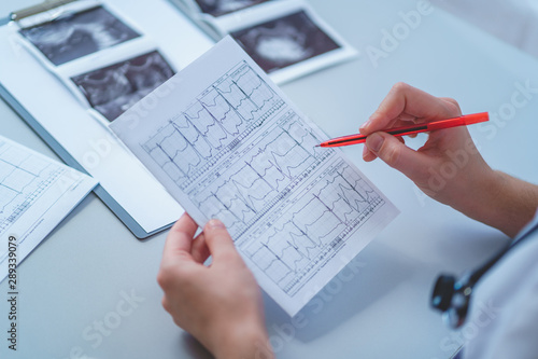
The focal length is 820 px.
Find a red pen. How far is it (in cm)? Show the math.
Pixel: (413, 129)
Edges: (319, 145), (489, 116)
Apparent size = sqrt((489 - 319)**2 + (145 - 116)**2) = 172 px
Actual size ~ 13.9 cm
Depth = focal length * actual size / apparent size = 820 * 13.9 / 172 = 66.3 cm
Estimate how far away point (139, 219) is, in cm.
67.4
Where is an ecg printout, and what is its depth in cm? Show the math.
Pixel: (257, 174)
Edges: (163, 85), (350, 260)
Apparent size = sqrt((350 - 163)**2 + (260 - 85)**2) = 256 px
Actual size ~ 20.2 cm
Depth = focal length * actual size / apparent size = 820 * 20.2 / 256 = 64.7 cm
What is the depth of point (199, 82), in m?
0.66
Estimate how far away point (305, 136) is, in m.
0.68
